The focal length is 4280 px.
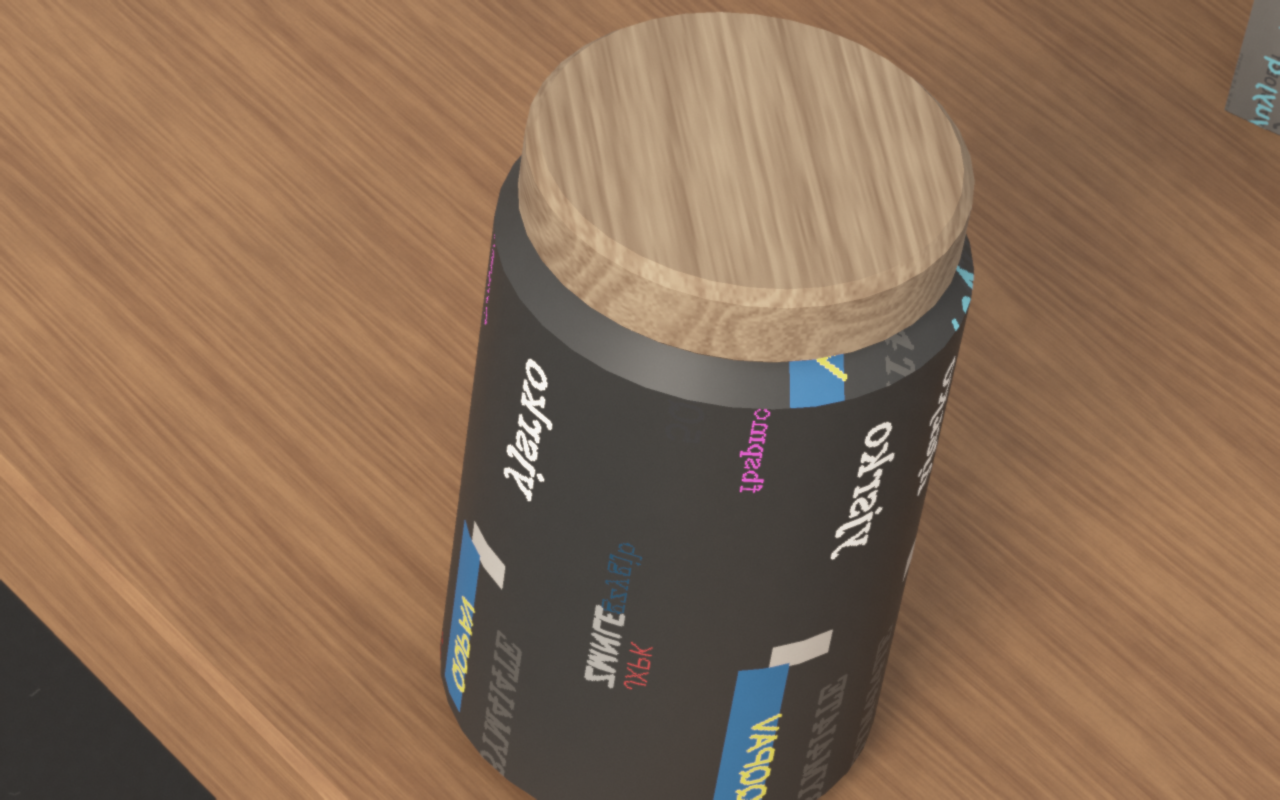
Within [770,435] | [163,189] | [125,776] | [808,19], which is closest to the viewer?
[770,435]

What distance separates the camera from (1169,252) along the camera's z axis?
854 millimetres

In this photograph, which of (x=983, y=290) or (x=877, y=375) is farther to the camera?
(x=983, y=290)

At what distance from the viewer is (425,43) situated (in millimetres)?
874

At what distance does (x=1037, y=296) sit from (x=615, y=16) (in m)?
0.113

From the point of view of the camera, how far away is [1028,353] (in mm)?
827

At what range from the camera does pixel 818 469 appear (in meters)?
0.663

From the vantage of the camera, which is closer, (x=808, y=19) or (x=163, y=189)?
(x=163, y=189)

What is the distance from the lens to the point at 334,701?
0.739m

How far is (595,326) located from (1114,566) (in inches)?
6.60

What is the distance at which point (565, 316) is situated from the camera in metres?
0.657

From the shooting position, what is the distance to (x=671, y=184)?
655mm

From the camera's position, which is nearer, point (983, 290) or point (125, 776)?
point (983, 290)

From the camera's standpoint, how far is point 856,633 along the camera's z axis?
2.299 feet

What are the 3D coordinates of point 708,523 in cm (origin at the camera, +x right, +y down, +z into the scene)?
(1.1, 1.9, 66.7)

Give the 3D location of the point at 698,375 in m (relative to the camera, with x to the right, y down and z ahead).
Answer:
(0.009, -0.004, 0.650)

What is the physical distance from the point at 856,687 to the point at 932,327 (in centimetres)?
7.8

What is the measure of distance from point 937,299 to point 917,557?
0.128 m

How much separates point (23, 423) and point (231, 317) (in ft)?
0.161

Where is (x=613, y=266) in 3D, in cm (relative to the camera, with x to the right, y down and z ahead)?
(-0.4, -2.0, 64.4)

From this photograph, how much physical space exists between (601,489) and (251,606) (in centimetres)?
10.8

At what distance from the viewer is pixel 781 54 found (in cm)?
68.2

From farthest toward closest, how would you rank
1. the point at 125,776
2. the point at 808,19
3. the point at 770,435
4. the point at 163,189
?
the point at 125,776 > the point at 808,19 > the point at 163,189 > the point at 770,435
